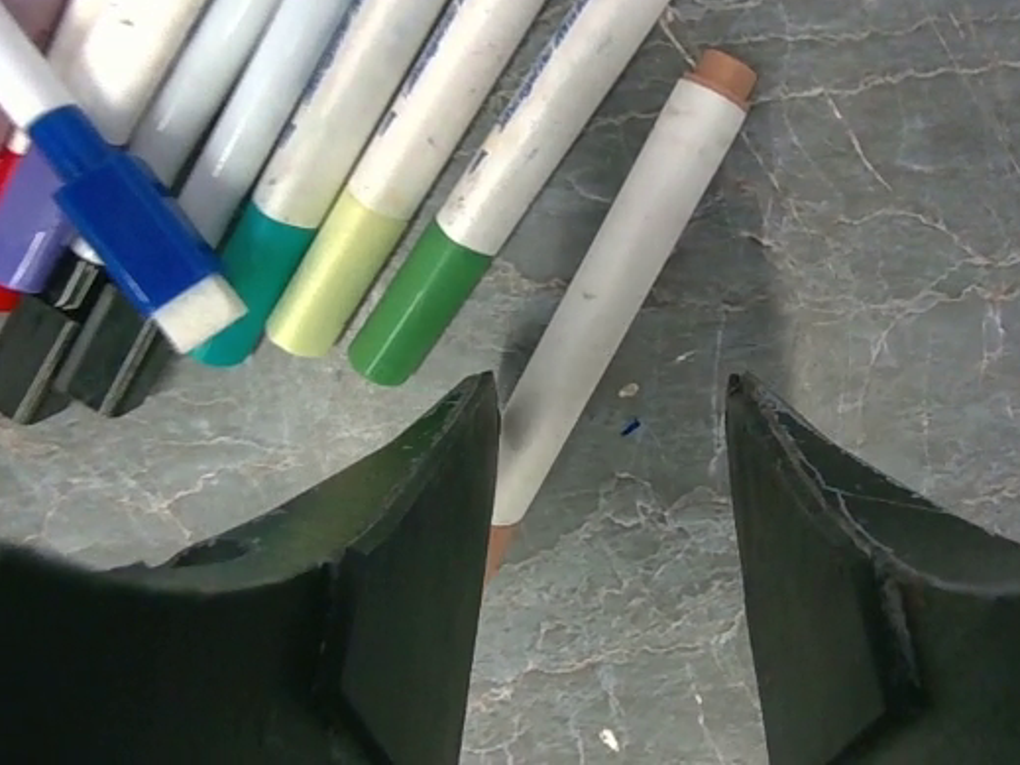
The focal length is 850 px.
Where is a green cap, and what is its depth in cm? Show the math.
Location: (443, 272)
Opposite edges: (370, 380), (460, 244)
Size in the image = √((460 - 370)² + (380 - 244)²) = 163 px
Real size ≈ 3.1 cm
Depth = focal length × real size / size in the image = 850 × 3.1 / 163 = 16.2 cm
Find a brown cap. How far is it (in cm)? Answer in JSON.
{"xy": [720, 71], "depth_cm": 14.8}
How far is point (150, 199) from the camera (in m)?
0.132
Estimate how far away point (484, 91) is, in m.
0.147
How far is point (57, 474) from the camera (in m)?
0.165
